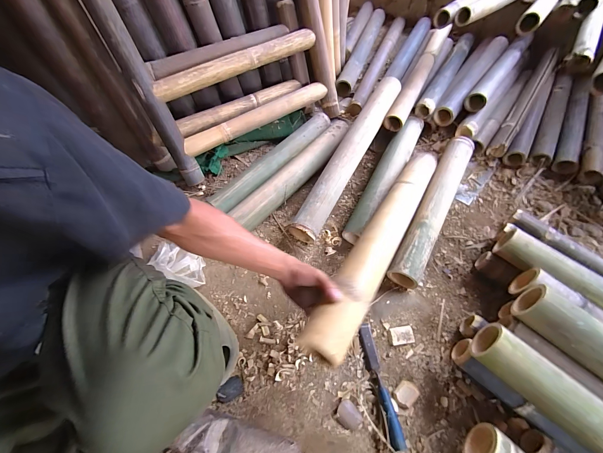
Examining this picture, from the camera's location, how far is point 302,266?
468 millimetres

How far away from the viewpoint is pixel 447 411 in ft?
1.693

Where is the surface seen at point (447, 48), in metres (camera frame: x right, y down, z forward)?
(0.600, -0.731, 1.046)

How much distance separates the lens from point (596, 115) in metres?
0.805

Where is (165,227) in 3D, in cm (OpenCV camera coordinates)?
(-19.9, 0.2, 37.3)

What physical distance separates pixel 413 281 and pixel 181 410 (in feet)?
1.737

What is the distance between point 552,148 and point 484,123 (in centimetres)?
20.5

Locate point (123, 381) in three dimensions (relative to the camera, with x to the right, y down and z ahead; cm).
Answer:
(-13.2, 11.5, 18.8)

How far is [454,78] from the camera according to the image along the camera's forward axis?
884mm

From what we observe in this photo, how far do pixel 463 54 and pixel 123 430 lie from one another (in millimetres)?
1377

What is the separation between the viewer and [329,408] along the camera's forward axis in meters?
0.513

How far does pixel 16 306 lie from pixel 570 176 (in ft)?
3.920

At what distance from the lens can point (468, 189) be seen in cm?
77.2

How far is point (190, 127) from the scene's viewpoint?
0.763 m

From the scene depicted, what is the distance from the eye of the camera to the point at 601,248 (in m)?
0.668

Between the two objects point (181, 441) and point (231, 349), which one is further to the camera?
point (231, 349)

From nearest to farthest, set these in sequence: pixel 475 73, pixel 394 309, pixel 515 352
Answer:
1. pixel 515 352
2. pixel 394 309
3. pixel 475 73

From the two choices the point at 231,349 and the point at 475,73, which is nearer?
the point at 231,349

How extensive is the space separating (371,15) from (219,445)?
1.636 metres

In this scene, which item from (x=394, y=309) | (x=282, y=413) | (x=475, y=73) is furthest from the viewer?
(x=475, y=73)

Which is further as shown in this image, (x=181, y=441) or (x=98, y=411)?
(x=181, y=441)

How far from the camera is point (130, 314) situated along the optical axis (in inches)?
9.10

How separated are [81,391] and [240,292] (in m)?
0.446
